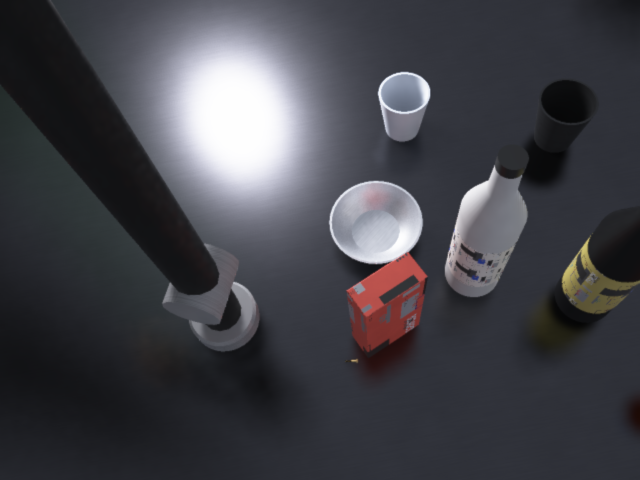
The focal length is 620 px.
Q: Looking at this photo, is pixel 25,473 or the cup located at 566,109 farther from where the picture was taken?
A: the cup located at 566,109
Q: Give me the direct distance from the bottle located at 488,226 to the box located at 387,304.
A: ~5.6 inches
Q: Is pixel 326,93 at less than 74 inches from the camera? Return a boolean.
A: true
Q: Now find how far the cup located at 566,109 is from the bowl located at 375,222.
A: ~13.5 inches
